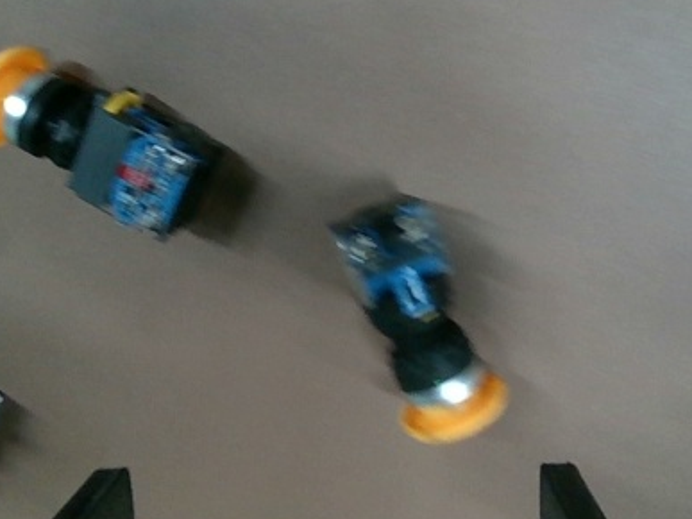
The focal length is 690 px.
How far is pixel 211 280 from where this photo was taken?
10.71 inches

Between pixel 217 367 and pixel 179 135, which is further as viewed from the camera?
pixel 217 367

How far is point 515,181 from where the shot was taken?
23.5cm

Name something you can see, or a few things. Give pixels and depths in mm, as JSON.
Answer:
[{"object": "yellow button", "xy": [419, 314], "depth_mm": 218}]

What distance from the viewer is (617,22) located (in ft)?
0.700

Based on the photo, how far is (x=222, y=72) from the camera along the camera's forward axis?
9.75 inches

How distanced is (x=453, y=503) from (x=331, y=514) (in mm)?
51

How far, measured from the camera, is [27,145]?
24.0cm

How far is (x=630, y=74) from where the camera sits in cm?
21.7

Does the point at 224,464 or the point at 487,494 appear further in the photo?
the point at 224,464

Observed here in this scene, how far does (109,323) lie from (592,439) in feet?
0.638

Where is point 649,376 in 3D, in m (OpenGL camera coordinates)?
(0.108, -0.042, -0.243)

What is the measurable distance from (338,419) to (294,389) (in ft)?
0.070

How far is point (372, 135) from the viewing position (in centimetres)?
24.2

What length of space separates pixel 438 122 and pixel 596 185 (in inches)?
2.26

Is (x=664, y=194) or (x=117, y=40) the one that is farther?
(x=117, y=40)

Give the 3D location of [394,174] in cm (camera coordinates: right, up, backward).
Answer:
(1.7, 3.0, -24.4)

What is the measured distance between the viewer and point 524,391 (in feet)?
0.838
